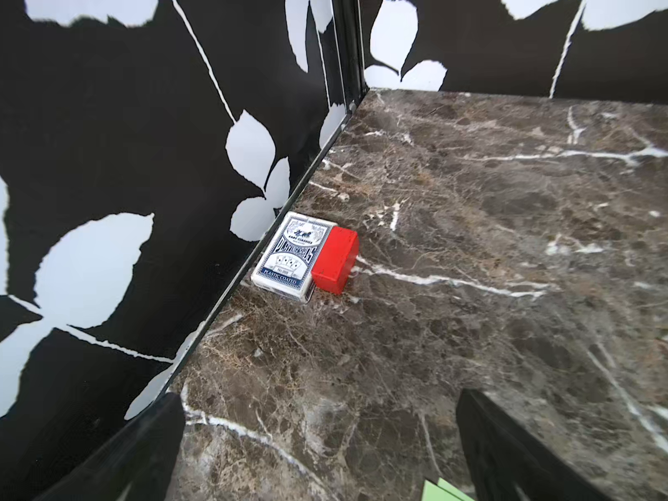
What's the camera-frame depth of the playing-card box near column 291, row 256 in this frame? 302mm
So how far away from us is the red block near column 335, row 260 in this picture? 280mm
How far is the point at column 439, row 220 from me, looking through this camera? 319mm
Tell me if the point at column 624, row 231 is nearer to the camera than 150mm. nope
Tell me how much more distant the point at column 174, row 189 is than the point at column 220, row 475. 59mm
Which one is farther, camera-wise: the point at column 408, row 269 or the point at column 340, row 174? the point at column 340, row 174
